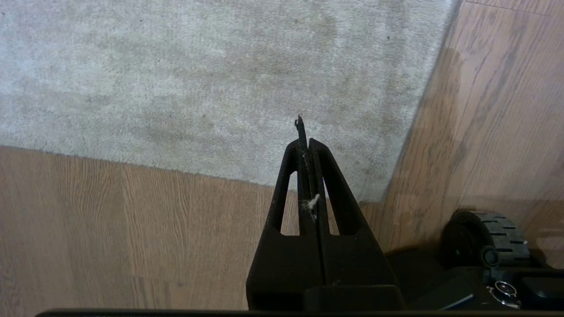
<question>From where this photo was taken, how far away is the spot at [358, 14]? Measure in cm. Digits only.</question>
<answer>40.7</answer>
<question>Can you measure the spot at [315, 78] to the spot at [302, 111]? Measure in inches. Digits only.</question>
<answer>2.2</answer>
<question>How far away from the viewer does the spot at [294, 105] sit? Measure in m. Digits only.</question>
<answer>0.461</answer>
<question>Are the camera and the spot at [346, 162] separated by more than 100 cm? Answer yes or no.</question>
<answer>no</answer>
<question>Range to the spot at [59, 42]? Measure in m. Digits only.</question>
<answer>0.437</answer>
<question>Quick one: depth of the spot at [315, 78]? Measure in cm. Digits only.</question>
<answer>44.4</answer>
